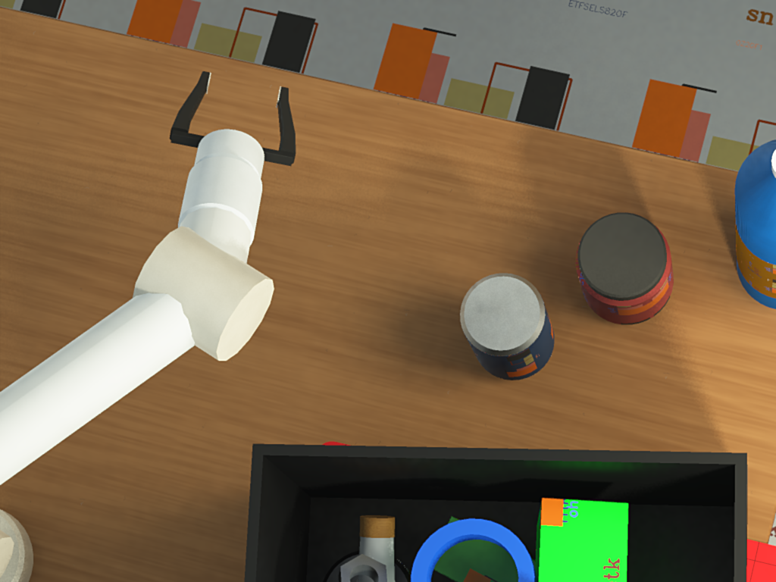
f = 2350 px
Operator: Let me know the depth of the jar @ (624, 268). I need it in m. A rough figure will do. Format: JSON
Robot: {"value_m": 2.0}
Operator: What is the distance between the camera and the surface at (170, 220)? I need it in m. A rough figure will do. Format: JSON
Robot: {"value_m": 2.2}
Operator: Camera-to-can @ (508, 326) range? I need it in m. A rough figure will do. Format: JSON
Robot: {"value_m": 2.0}
